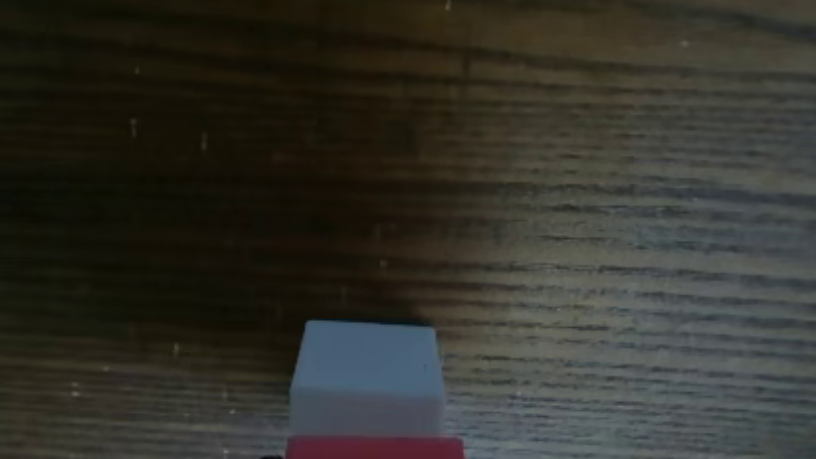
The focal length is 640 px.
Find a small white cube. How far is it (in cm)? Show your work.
Pixel: (369, 392)
Opposite edges: (294, 377), (443, 381)
Size in the image = √((443 - 294)² + (381 - 377)²) = 149 px
True size ≈ 2.6 cm
Depth = focal length × true size / size in the image = 640 × 2.6 / 149 = 11.2 cm
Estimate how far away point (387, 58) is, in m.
0.113
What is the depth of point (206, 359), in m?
0.133
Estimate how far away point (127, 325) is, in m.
0.131
